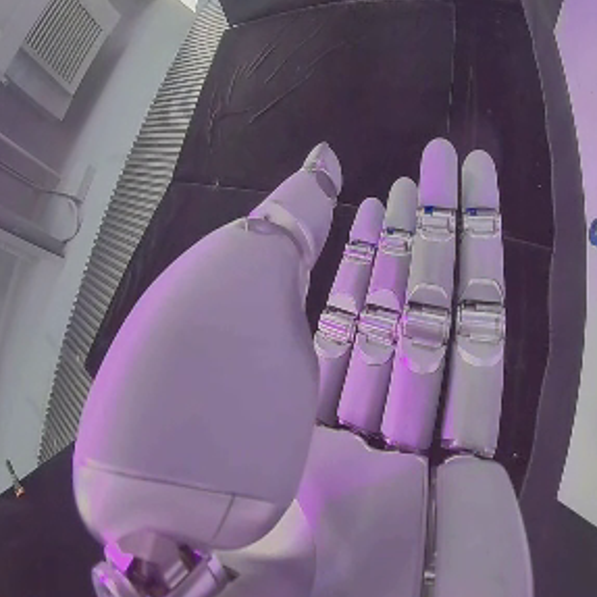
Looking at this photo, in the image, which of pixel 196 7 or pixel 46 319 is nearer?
pixel 46 319

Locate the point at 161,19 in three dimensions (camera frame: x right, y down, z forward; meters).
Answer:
(-1.002, -1.635, 1.490)

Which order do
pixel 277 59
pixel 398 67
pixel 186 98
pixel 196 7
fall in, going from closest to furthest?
pixel 398 67, pixel 277 59, pixel 186 98, pixel 196 7

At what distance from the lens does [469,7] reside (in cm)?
71.5

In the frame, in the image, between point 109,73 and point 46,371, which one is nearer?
point 46,371

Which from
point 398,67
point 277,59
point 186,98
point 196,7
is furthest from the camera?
point 196,7

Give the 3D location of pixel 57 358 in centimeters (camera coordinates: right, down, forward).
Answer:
(-121.6, 28.2, 110.1)

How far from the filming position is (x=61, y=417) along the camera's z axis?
1016 millimetres

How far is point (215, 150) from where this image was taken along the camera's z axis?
98.0cm

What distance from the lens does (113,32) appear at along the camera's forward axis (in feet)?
4.641

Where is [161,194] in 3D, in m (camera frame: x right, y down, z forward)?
(-0.592, -0.352, 1.081)

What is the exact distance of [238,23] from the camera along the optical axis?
3.712 feet

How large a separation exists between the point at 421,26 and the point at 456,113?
14.58 inches

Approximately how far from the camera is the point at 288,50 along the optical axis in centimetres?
94.9

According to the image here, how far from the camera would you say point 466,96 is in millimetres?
658

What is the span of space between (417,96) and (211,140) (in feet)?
2.518

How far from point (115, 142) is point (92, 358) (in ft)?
3.318

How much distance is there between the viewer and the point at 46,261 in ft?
4.023

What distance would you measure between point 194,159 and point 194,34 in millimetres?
963

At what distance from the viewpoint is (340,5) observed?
917 millimetres

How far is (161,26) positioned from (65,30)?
69.3 centimetres

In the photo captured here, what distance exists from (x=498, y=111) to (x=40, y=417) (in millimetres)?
2187
